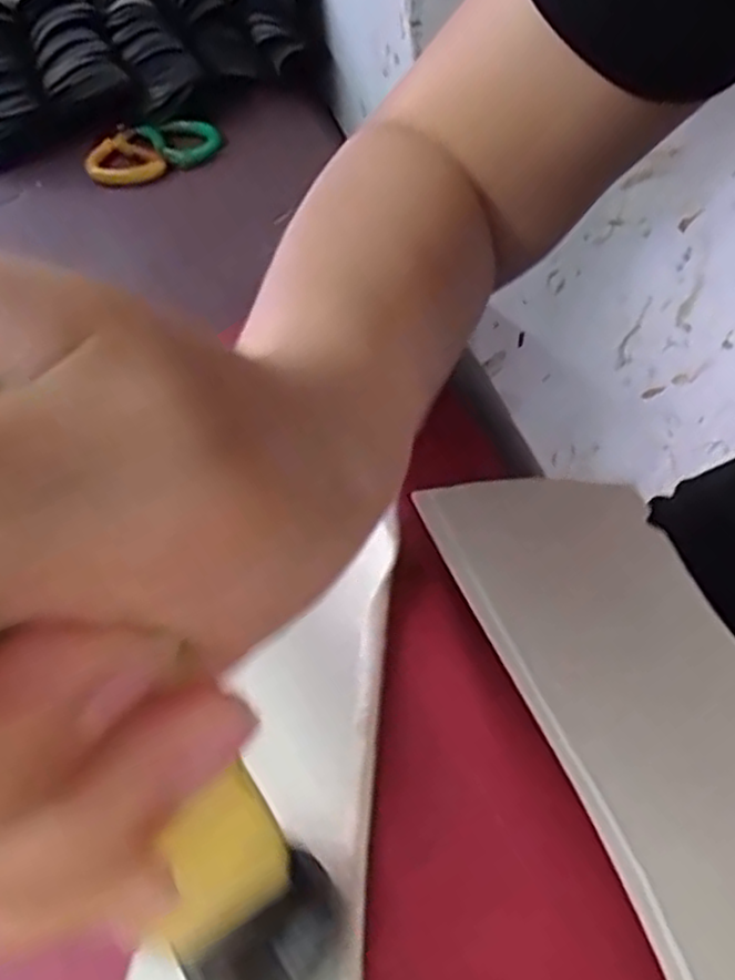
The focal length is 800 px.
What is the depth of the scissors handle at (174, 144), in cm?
62.9
